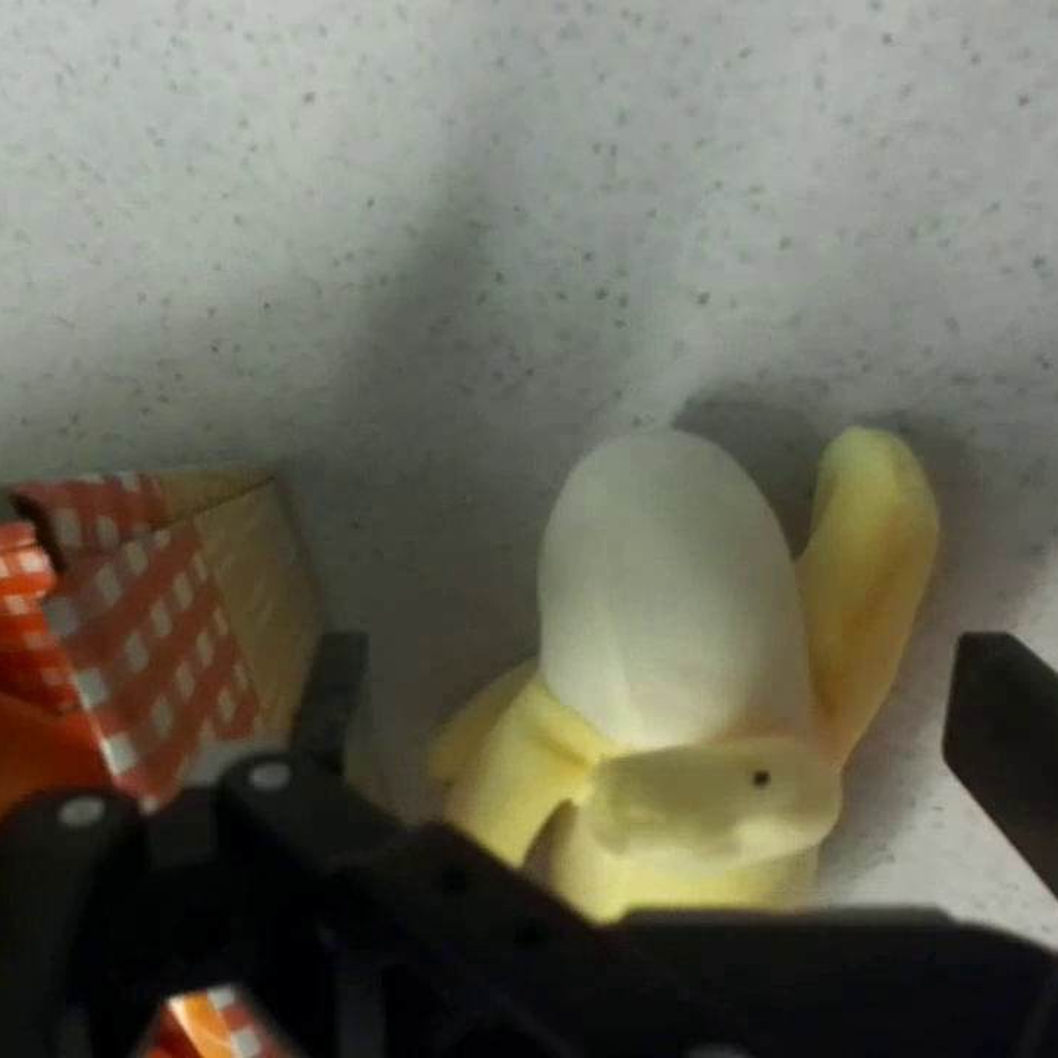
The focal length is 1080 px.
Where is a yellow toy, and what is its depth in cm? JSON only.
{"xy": [686, 710], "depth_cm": 16.9}
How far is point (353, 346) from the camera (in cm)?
22.4
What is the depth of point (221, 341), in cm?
23.3
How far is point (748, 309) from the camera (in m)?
0.197
